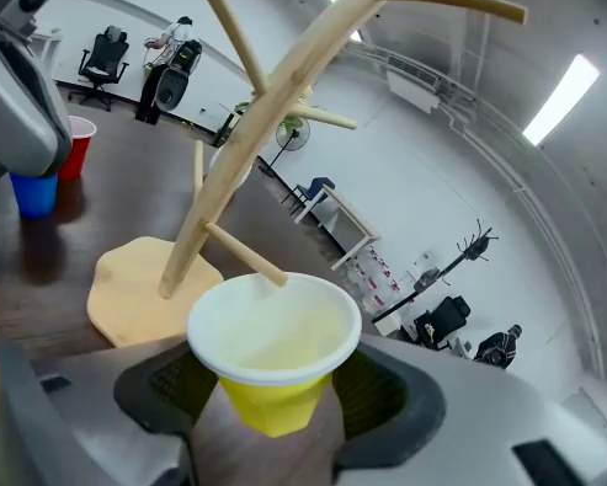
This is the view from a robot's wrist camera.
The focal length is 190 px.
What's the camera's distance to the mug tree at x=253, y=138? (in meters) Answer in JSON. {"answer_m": 0.09}
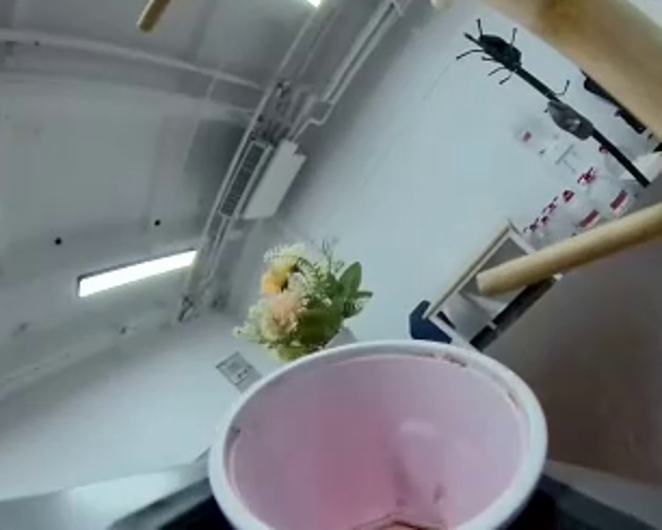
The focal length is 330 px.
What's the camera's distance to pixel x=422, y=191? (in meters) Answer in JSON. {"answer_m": 3.13}
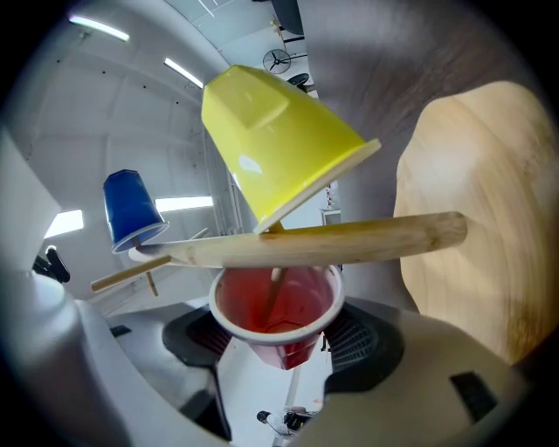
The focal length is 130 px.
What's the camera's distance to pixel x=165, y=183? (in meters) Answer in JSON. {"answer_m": 2.16}
